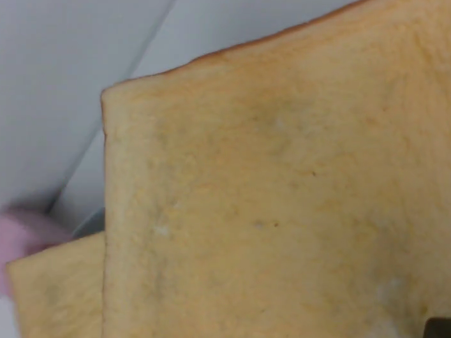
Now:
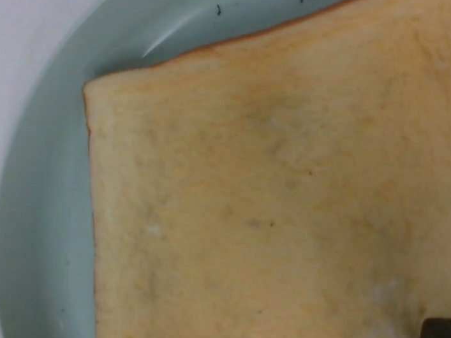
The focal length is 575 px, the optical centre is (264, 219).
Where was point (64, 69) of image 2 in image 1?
out of view
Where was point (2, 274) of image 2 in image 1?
hidden
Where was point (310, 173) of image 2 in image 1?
moved
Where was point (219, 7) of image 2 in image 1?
out of view
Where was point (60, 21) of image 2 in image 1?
out of view
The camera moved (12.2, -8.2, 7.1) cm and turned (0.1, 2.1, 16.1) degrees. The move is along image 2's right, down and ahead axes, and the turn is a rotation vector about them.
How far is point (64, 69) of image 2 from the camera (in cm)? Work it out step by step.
Same point in image 1: out of view, so can't triangulate
Depth: about 19.0 cm
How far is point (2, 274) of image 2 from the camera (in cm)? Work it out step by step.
Same point in image 1: hidden, so can't triangulate
Depth: about 19.3 cm
